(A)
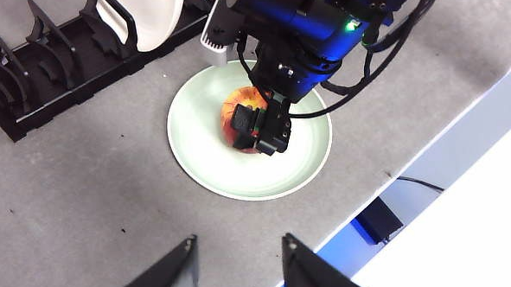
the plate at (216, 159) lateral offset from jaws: 3.0cm to the left
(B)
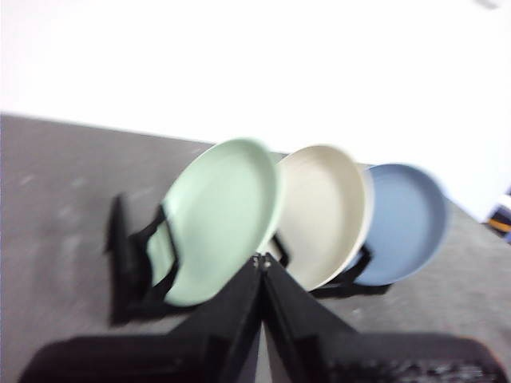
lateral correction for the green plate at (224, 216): left
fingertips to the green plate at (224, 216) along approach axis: 28.4cm
